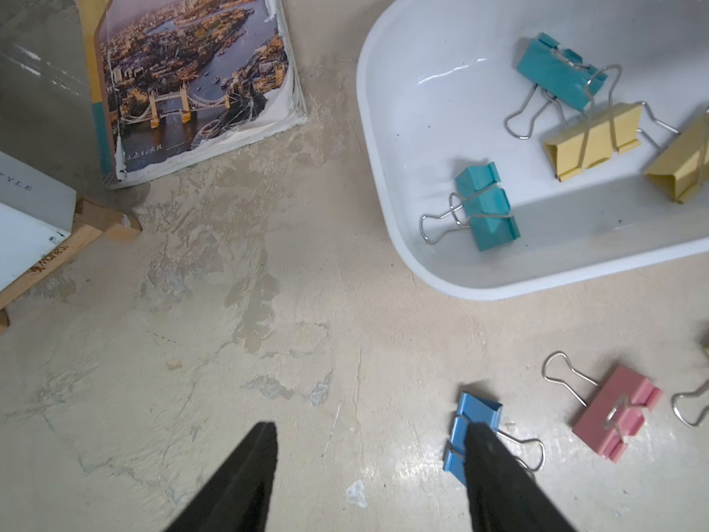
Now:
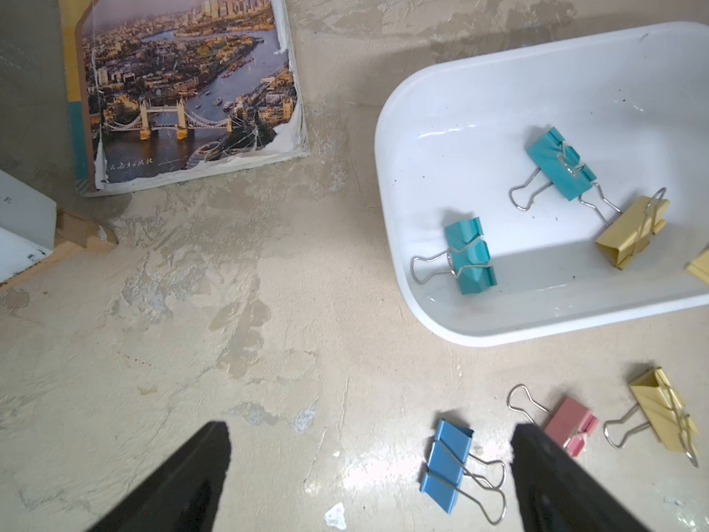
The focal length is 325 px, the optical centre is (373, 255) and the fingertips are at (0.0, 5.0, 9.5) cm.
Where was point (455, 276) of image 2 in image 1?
[470, 230]
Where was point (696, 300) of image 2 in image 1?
out of view
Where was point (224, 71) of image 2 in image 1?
[219, 49]
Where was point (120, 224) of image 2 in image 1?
[142, 212]
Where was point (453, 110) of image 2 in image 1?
[451, 44]
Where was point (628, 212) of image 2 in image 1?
[688, 131]
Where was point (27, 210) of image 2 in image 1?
[46, 197]
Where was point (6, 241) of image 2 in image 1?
[26, 224]
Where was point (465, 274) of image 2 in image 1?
[475, 225]
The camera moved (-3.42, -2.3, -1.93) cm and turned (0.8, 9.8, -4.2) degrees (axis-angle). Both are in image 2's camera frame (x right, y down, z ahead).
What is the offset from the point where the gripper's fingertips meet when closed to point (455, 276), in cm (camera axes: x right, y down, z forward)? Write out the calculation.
Same point in image 1: (470, 230)
Lens distortion: small
Corrected for the turn = (470, 230) rotated by (-0.8, -9.8, 4.2) degrees = (413, 240)
Shift in x = 413 - 455 = -42 px
Pixels from centre = 413 - 373 = 40 px
Depth = (focal length * move right - pixels from centre * move ahead) / shift = (325 * (-3.42) - 40 * (-1.93)) / (-42) = (-1111.5 - (-77.2)) / (-42) = -1034.3 / (-42) = 24.6 cm
Right of the camera ~ 6.2 cm
Down from the camera ~ 1.4 cm
From the fingertips = (right, down, depth) - fingertips = (6.2, 1.4, 24.6) - (0.0, 5.0, 9.5) = (6.2, -3.6, 15.1) cm
Between the fingers? no
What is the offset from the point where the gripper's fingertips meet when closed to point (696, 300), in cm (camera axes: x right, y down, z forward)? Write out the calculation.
Same point in image 1: out of view, so can't triangulate
Depth ~ 18.8 cm
Right of the camera ~ 18.8 cm
Down from the camera ~ 2.5 cm
From the fingertips = (right, down, depth) - fingertips = (18.8, 2.5, 18.8) - (0.0, 5.0, 9.5) = (18.8, -2.5, 9.3) cm
Between the fingers? no
